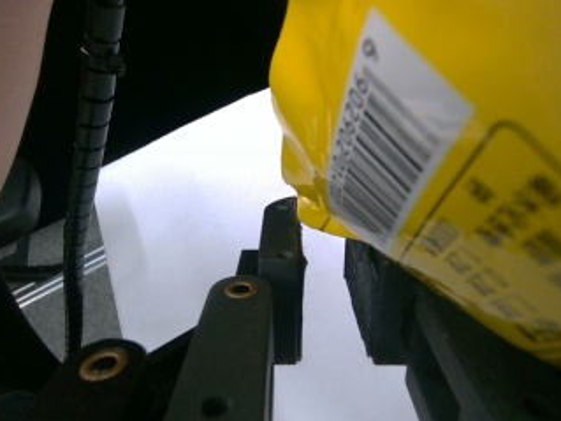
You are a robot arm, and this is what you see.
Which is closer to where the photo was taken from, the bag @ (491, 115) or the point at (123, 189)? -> The bag @ (491, 115).
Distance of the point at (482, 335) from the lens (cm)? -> 6.1 centimeters.
